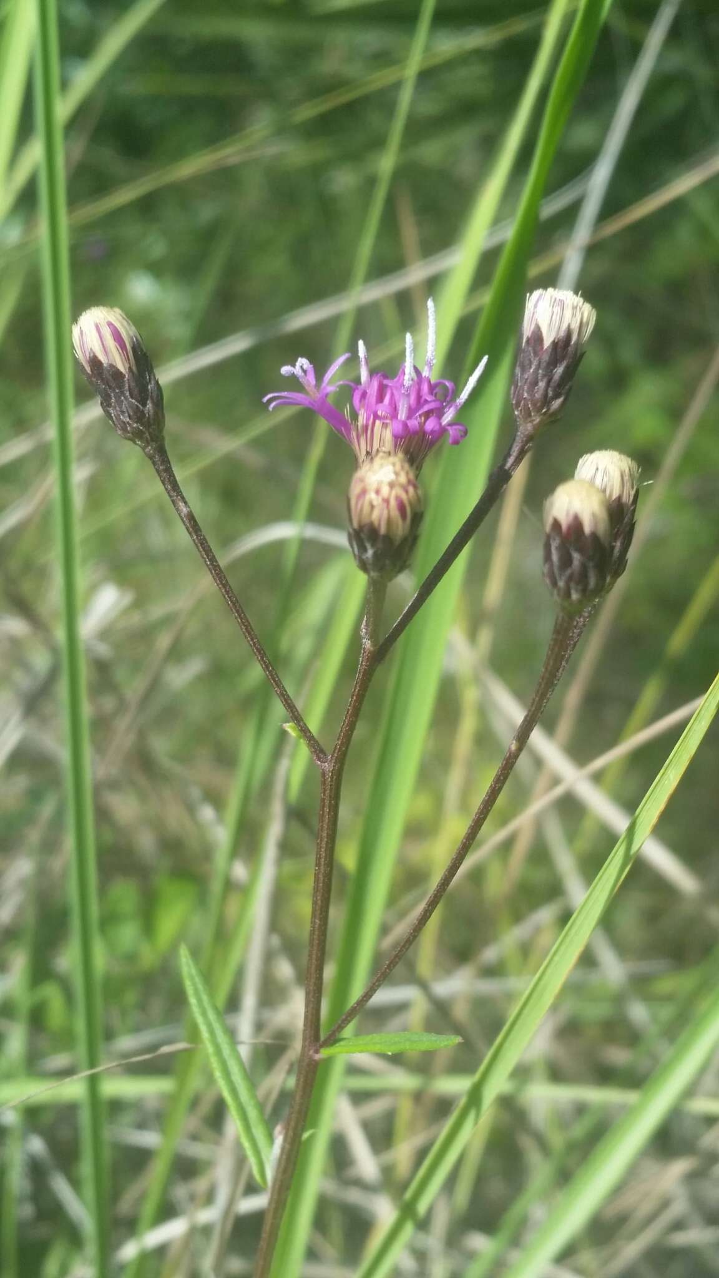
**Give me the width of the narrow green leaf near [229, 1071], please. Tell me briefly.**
0.3 centimetres, roughly.

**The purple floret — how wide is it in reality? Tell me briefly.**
About 1.9 centimetres.

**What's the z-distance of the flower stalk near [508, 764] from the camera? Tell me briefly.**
About 13.1 centimetres.

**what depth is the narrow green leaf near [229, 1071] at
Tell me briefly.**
The camera is 14.7 centimetres from the narrow green leaf near [229, 1071].

